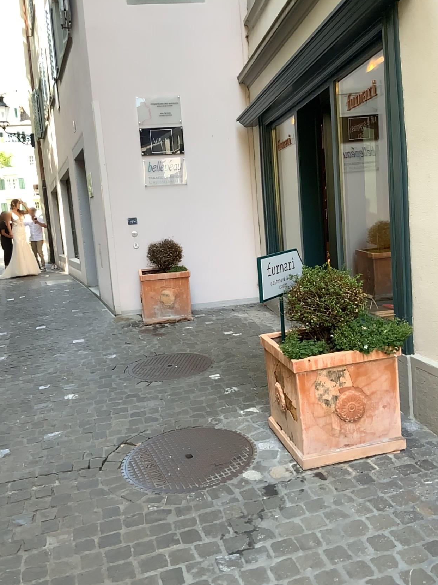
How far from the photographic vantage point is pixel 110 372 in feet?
14.8

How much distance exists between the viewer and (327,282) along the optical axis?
284cm

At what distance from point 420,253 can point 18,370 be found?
343 centimetres

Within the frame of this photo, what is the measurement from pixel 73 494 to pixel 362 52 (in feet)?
9.62

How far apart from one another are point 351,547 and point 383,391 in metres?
0.87

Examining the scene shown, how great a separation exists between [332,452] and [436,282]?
1.02m

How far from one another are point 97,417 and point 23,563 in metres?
1.41

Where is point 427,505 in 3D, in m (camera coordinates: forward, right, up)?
(2.38, 0.88, -0.90)

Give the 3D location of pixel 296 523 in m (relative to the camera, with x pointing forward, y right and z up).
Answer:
(2.34, 0.32, -0.96)

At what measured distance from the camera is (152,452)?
311 centimetres

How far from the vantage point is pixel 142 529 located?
2416mm

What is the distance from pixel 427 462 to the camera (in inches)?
107

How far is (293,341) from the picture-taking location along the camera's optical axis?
9.52 ft

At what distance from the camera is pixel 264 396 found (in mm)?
3753

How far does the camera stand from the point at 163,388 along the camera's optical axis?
4.08 metres

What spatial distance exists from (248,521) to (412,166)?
6.33ft

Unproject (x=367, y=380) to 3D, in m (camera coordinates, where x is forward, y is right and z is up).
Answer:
(2.77, 0.73, -0.43)

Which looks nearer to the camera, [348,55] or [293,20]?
[348,55]

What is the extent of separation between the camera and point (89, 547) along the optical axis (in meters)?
2.32
